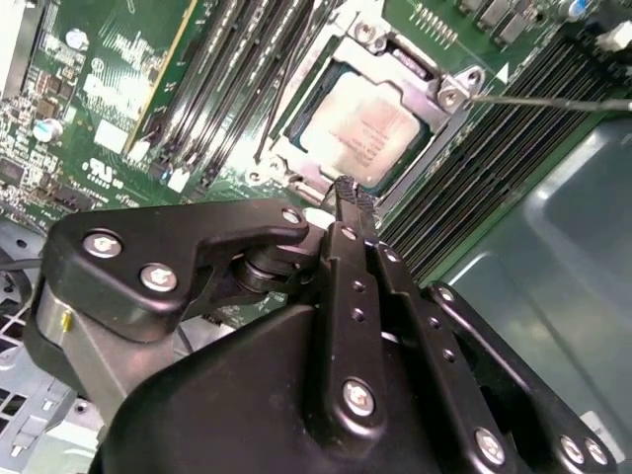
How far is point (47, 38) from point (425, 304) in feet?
0.603

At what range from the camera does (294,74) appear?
168 mm

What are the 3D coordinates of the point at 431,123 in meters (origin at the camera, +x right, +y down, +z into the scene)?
(0.052, -0.050, 0.174)

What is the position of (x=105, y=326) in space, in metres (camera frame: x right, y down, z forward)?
(-0.037, 0.016, 0.069)

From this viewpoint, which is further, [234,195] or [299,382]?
[234,195]

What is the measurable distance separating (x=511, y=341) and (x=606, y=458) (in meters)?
0.088

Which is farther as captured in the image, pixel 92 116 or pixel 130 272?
pixel 92 116

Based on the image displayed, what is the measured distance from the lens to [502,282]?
0.186 meters

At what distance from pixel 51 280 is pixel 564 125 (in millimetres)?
204

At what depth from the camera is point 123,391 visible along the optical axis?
62mm

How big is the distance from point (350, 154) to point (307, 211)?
0.058 meters

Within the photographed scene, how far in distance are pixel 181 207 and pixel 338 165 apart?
0.103m

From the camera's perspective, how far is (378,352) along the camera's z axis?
75mm

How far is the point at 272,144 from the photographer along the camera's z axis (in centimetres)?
18.1

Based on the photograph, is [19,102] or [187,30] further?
[19,102]

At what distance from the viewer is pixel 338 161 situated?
18.2 centimetres

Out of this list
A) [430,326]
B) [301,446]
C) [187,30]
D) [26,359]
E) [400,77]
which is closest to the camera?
[301,446]

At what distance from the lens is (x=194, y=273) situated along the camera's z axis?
0.252 feet

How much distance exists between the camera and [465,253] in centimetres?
21.5

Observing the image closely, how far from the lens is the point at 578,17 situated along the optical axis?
0.494 feet

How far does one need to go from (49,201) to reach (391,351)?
195mm

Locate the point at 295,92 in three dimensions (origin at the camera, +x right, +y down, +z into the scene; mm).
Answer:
(-8, -62, 171)

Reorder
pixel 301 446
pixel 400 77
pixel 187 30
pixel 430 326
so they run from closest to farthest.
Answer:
pixel 301 446
pixel 430 326
pixel 187 30
pixel 400 77
